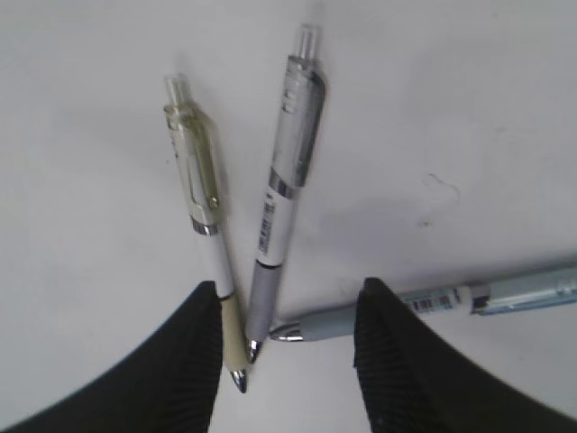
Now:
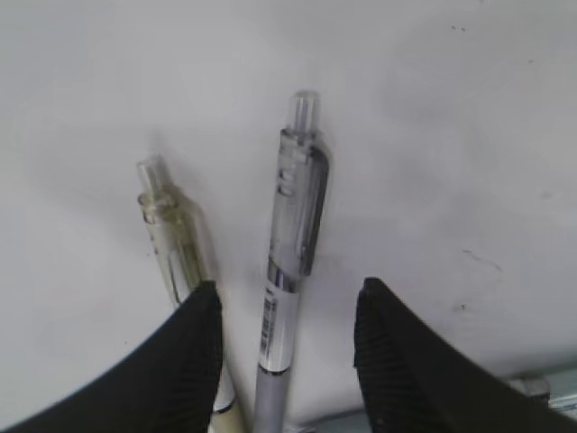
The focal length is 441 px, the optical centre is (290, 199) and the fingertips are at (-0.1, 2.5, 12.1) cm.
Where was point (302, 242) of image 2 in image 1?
[299, 156]
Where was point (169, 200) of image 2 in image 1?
[189, 112]
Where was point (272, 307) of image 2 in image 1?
[271, 209]
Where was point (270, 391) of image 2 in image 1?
[264, 283]
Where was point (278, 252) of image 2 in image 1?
[278, 162]
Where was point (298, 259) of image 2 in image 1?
[295, 171]
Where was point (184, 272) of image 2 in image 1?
[200, 175]
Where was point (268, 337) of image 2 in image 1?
[266, 236]
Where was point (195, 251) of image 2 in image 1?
[209, 158]
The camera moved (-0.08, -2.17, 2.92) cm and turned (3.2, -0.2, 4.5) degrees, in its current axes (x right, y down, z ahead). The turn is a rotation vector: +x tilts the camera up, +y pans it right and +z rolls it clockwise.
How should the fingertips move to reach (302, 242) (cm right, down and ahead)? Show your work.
In image 1: (299, 156)
Lens distortion: small
With the camera's turn undone = (299, 156) rotated by (-3.2, 0.2, -4.5) degrees = (298, 180)
Disparity in y = 180 - 242 = -62 px
Pixels from centre = 180 - 199 = -19 px
Depth = (focal length * move down - pixels from centre * move ahead) / disparity = (441 * (-2.17) - (-19) * 2.92) / (-62) = (-956.97 - (-55.48)) / (-62) = -901.49 / (-62) = 14.5 cm
Right of the camera = (x - centre x) * depth / focal length = (302 - 290) * 14.5 / 441 = 0.4 cm
Down from the camera = (y - centre y) * depth / focal length = (242 - 199) * 14.5 / 441 = 1.4 cm
Offset = (right, down, depth) - fingertips = (0.4, 1.4, 14.5) - (-0.1, 2.5, 12.1) = (0.5, -1.1, 2.4) cm
Between the fingers? no
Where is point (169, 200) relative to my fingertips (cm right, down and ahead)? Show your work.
In image 1: (189, 112)
Lens distortion: small
With the camera's turn undone = (189, 112) rotated by (-3.2, 0.2, -4.5) degrees = (186, 145)
Disparity in y = 145 - 200 = -55 px
Pixels from centre = 145 - 199 = -54 px
Depth = (focal length * move down - pixels from centre * move ahead) / disparity = (441 * (-2.17) - (-54) * 2.92) / (-55) = (-956.97 - (-157.68)) / (-55) = -799.29 / (-55) = 14.5 cm
Right of the camera = (x - centre x) * depth / focal length = (169 - 290) * 14.5 / 441 = -4.0 cm
Down from the camera = (y - centre y) * depth / focal length = (200 - 199) * 14.5 / 441 = 0.0 cm
Offset = (right, down, depth) - fingertips = (-4.0, 0.0, 14.5) - (-0.1, 2.5, 12.1) = (-3.9, -2.5, 2.4) cm
Between the fingers? no
